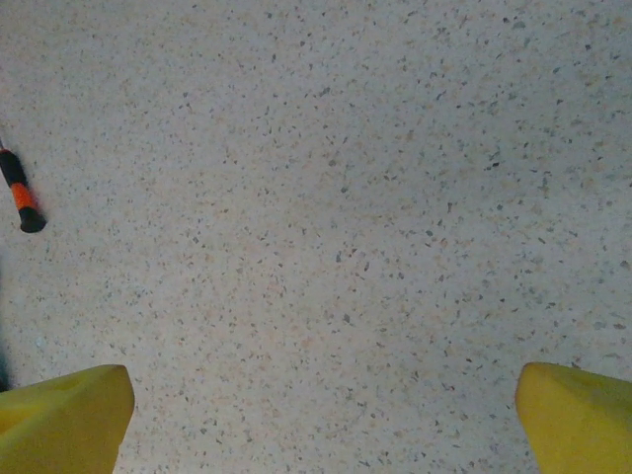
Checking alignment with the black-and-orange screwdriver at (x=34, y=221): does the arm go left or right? left
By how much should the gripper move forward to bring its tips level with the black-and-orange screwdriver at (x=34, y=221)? 21.3 centimeters
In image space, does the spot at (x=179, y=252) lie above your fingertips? yes
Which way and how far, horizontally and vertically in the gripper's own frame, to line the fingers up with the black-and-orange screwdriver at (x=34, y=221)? 23.0 centimeters to the left, then 5.0 centimeters down
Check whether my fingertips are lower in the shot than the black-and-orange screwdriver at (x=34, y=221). yes
